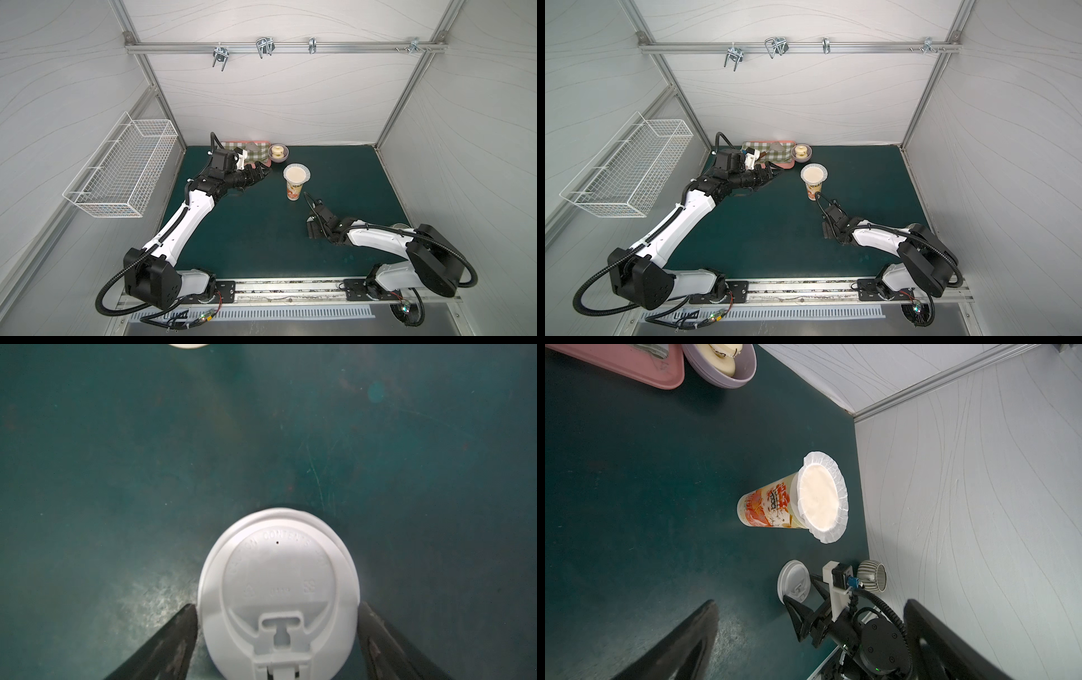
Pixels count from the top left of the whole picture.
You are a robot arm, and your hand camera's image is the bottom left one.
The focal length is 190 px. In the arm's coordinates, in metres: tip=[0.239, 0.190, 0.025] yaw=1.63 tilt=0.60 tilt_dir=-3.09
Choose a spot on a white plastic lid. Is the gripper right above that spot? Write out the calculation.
White plastic lid: pixel (279, 576)
Going straight down, the gripper lands at: (271, 614)
Error right in the picture: about 0.004 m
Error up in the picture: about 0.018 m
Picture right, in the arm's axes = (cos(yaw), sin(yaw)) = (cos(1.63), sin(1.63)) = (-0.059, 0.998)
Picture up, in the arm's axes = (-sin(yaw), cos(yaw)) = (-0.998, -0.059)
Move = error right * picture right + error up * picture up = 0.004 * (-0.059, 0.998) + 0.018 * (-0.998, -0.059) = (-0.018, 0.003) m
New position = tip + move = (0.239, 0.190) + (-0.018, 0.003) = (0.221, 0.193) m
Distance to move = sqrt((-0.018)^2 + 0.003^2) = 0.018 m
Lined up (within 0.02 m)? 0.018 < 0.02, so yes
